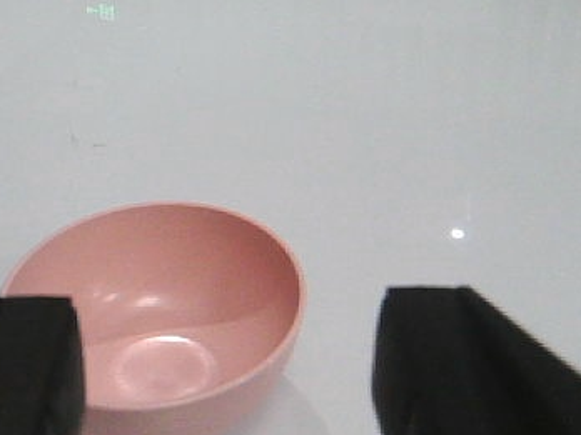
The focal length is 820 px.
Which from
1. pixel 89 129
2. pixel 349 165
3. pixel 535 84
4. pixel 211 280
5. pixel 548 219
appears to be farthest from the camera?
pixel 535 84

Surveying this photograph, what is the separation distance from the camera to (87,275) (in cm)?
40.5

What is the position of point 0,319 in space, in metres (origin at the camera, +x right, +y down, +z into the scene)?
(-0.038, 0.013, 0.107)

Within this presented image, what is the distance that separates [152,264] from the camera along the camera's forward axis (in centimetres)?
42.5

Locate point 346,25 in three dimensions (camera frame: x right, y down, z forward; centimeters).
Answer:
(5.2, -17.7, 75.2)

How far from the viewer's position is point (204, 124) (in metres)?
0.603

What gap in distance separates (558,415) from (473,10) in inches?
28.85

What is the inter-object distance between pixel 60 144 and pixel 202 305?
219mm

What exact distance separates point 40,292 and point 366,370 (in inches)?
6.19

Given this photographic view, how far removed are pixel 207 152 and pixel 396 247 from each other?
158 millimetres

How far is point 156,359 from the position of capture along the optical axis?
0.404 meters

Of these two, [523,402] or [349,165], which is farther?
[349,165]

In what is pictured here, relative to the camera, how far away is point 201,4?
31.49 inches

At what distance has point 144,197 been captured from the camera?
20.63 inches

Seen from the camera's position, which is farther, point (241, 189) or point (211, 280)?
point (241, 189)

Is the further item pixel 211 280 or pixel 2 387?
pixel 211 280

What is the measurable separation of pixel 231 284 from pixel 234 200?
108mm

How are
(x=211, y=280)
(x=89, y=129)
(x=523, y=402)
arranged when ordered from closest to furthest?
(x=523, y=402) < (x=211, y=280) < (x=89, y=129)

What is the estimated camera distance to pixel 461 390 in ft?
0.326

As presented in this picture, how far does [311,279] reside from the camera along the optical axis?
1.513ft

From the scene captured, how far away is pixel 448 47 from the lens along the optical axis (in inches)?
27.90

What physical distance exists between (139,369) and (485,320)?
1.028 feet

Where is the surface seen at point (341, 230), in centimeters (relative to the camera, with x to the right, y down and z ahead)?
(3.0, 0.8, 49.7)
